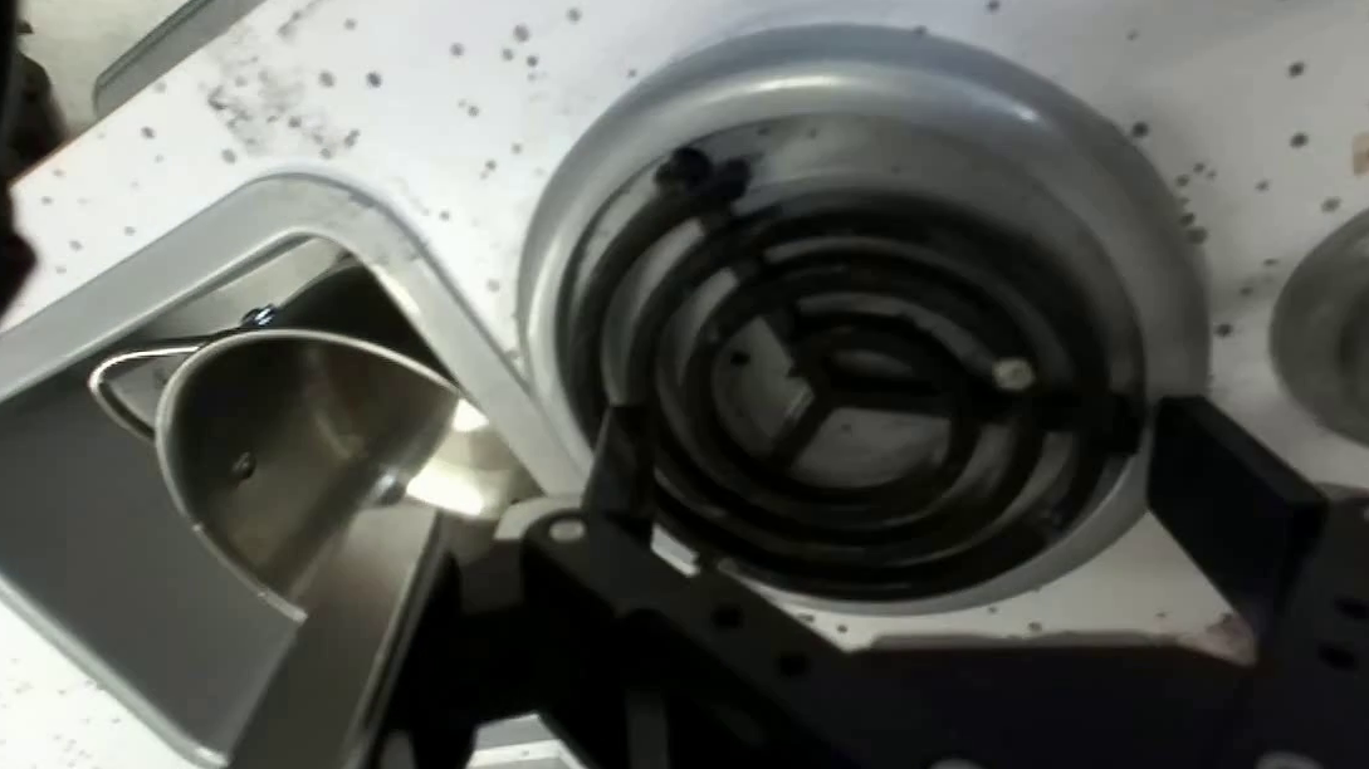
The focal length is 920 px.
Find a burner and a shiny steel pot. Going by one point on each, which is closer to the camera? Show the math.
Burner: at (915, 322), depth ≈ 17.0 cm
Shiny steel pot: at (323, 450), depth ≈ 30.4 cm
Compare the depths: 17.0 < 30.4
Closer: burner
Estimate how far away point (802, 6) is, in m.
0.15
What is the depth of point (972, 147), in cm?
14.9
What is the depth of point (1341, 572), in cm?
9.5
